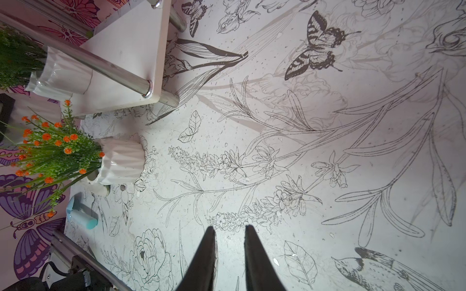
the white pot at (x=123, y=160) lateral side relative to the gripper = left
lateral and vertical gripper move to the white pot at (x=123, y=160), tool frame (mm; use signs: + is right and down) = -215, 90
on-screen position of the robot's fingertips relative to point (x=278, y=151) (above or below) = below
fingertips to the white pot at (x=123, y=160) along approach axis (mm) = 219
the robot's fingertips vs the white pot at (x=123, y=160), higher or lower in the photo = lower
